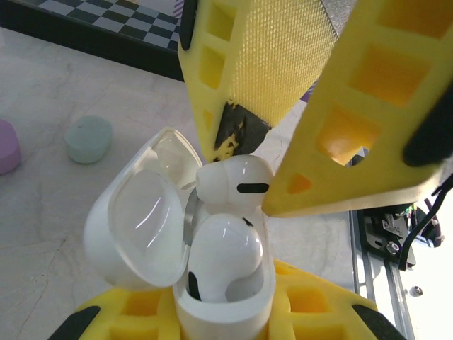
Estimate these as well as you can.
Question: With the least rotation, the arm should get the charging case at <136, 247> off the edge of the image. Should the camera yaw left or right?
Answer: right

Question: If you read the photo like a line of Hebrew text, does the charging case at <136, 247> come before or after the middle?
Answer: after

